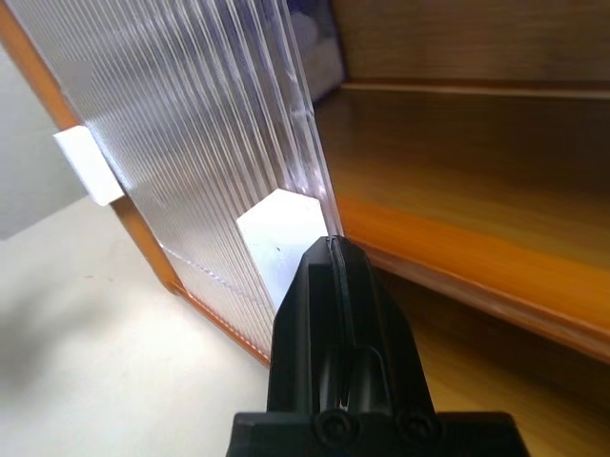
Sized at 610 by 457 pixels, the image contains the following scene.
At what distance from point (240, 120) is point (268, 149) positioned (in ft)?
0.041

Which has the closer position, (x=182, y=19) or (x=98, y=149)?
(x=182, y=19)

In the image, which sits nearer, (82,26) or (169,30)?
(169,30)

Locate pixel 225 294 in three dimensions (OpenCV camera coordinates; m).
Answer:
(-0.044, 0.040, 0.221)

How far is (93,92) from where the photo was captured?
18.0 centimetres

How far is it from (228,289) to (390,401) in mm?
158

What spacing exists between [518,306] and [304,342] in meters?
0.092

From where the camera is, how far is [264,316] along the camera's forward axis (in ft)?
0.642

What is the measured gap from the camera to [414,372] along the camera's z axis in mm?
68

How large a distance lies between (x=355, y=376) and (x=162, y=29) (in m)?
0.113

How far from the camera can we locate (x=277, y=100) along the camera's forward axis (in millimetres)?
99

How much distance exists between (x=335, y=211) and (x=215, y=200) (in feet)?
0.207

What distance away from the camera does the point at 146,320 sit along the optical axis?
35.4 centimetres

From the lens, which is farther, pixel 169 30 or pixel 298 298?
pixel 169 30

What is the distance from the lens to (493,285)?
135 mm

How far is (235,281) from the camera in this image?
19.5cm

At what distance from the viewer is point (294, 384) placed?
0.067m

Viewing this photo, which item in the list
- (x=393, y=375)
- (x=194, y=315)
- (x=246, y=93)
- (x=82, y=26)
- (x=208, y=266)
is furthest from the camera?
(x=194, y=315)

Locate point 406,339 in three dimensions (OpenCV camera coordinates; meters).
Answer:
(0.021, 0.022, 0.073)

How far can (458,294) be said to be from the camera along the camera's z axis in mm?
138

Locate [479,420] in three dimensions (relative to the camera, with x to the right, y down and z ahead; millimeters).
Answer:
(30, 32, 61)

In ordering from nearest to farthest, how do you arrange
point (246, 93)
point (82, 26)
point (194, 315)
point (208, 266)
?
point (246, 93) < point (82, 26) < point (208, 266) < point (194, 315)

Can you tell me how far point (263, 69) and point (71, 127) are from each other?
6.84 inches
